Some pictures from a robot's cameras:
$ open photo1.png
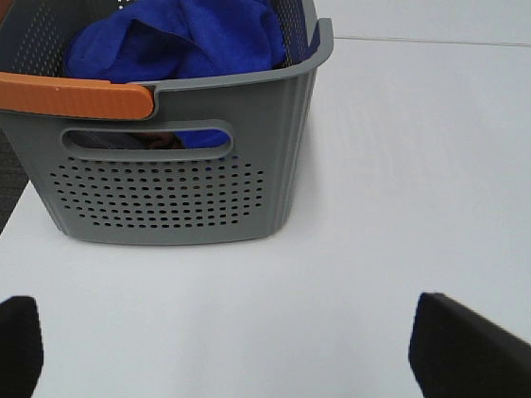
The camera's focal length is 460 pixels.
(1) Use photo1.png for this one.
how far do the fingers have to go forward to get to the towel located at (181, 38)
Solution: 16.6 in
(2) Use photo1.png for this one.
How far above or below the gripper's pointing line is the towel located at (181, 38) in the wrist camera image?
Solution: up by 2.5 in
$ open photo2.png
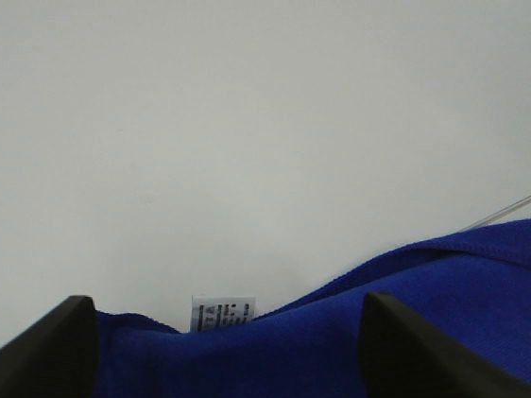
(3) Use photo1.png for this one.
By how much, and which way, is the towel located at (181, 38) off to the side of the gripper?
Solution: left by 1.7 in
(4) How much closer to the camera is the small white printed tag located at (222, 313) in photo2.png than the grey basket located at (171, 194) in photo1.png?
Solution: 6.5 in
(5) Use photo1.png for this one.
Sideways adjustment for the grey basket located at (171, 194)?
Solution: left by 1.6 in
